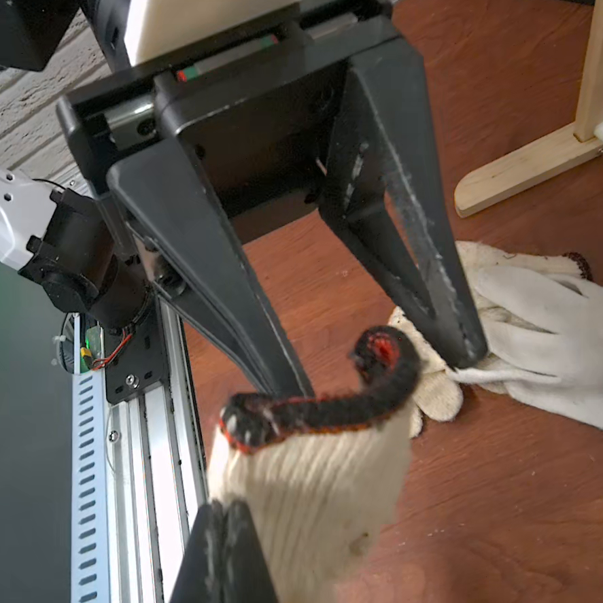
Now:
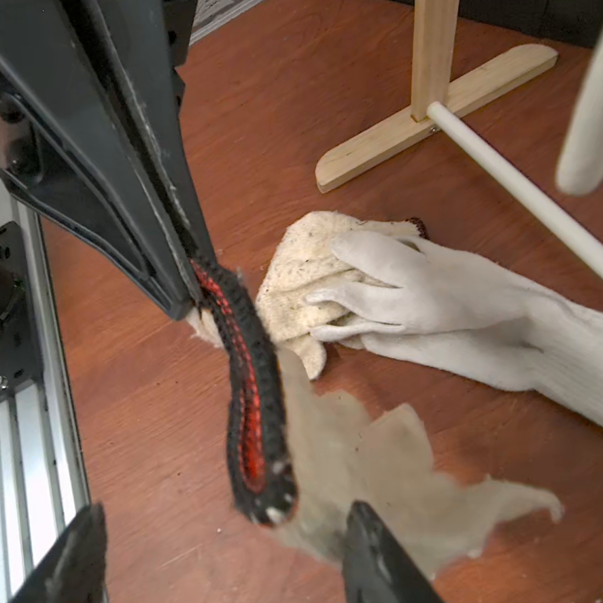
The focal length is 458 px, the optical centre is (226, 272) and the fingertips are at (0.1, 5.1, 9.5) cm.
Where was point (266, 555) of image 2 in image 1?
[389, 594]
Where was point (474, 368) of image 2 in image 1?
out of view
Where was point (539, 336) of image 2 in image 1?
out of view
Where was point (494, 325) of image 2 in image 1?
out of view
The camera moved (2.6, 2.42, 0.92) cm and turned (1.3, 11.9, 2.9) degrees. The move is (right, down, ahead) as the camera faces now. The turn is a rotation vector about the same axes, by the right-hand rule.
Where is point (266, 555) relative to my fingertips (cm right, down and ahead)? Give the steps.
In image 1: (389, 594)
Lens distortion: small
Without the rotation = (389, 594) rotated by (-1.3, -11.9, -2.9) degrees = (305, 586)
Shift in x = 305 - 266 = 39 px
Pixels from centre = 305 - 226 = 79 px
Depth = (focal length * move right - pixels from centre * move ahead) / shift = (458 * 2.6 - 79 * 0.92) / 39 = (1190.8 - 72.68) / 39 = 1118.12 / 39 = 28.7 cm
Right of the camera: about 2.5 cm
Down from the camera: about 16.6 cm
From the fingertips = (right, down, depth) - fingertips = (2.5, 16.6, 28.7) - (0.1, 5.1, 9.5) = (2.4, 11.5, 19.2) cm
If I closed now, would that point be between the fingertips? no
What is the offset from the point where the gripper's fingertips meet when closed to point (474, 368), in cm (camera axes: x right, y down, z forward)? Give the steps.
In image 1: out of view, so can't triangulate
Depth: about 29.3 cm
Right of the camera: about 15.9 cm
Down from the camera: about 5.8 cm
From the fingertips = (right, down, depth) - fingertips = (15.9, 5.8, 29.3) - (0.1, 5.1, 9.5) = (15.8, 0.7, 19.8) cm
If I closed now, would that point be between the fingertips? no
